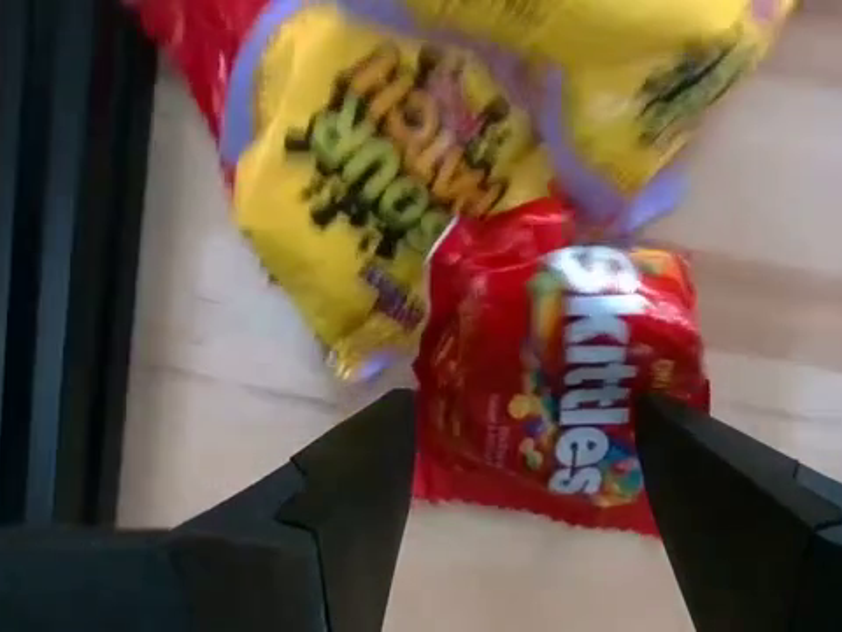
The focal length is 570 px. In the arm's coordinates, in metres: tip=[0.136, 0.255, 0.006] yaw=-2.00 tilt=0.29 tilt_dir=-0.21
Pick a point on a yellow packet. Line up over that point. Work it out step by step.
Yellow packet: pixel (390, 150)
Going straight down, the gripper lands at: (533, 420)
Offset right in the picture ~ -0.025 m
Offset up in the picture ~ 0.049 m
Picture right, in the arm's axes = (cos(yaw), sin(yaw)) = (cos(-2.00), sin(-2.00)) = (-0.416, -0.909)
Picture up, in the arm's axes = (-sin(yaw), cos(yaw)) = (0.909, -0.416)
Move = offset right * picture right + offset up * picture up = -0.025 * (-0.416, -0.909) + 0.049 * (0.909, -0.416) = (0.055, 0.002) m
Target = tip + move = (0.136, 0.255) + (0.055, 0.002) = (0.191, 0.257) m
Length of the move = sqrt(0.055**2 + 0.002**2) = 0.055 m
Already lined up (within 0.02 m)? 0.055 >= 0.02, so no
